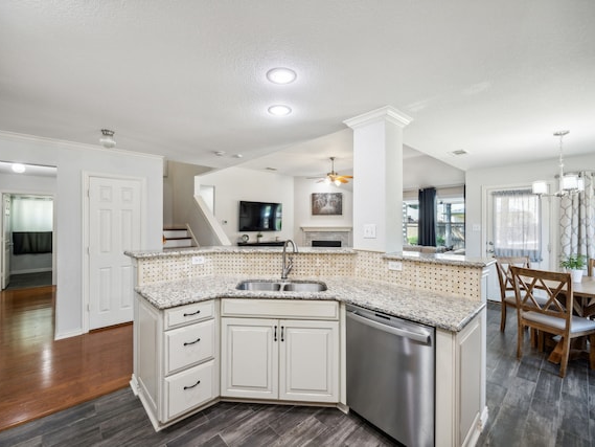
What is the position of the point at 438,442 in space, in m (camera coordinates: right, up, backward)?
(0.74, -1.16, -1.51)

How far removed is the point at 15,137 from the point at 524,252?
279 inches

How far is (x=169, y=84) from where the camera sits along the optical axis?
6.21 ft

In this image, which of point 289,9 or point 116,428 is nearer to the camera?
point 289,9

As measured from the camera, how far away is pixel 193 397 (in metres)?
1.86

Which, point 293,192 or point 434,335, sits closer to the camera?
point 434,335

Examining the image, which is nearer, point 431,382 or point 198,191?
point 431,382

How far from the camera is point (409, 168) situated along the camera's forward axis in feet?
19.5

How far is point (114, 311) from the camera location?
3498 millimetres

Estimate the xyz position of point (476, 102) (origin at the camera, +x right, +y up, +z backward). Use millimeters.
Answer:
(1408, 960, -2268)

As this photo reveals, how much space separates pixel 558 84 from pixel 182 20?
2.44m

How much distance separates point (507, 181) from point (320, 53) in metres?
4.60

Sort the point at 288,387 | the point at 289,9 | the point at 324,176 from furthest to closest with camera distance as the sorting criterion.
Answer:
the point at 324,176 > the point at 288,387 > the point at 289,9

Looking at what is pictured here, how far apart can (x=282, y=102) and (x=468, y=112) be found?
163cm

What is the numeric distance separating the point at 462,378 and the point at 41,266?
9037 millimetres

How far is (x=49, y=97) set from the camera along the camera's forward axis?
2033 mm

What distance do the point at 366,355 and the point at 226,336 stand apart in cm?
97

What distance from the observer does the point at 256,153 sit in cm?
383

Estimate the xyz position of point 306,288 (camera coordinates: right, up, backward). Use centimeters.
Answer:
(7, -56, -239)

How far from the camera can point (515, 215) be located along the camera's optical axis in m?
4.73

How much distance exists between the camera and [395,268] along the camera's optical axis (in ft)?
7.50

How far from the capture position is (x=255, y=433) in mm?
1759

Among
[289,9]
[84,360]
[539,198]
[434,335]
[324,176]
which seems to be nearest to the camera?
[289,9]
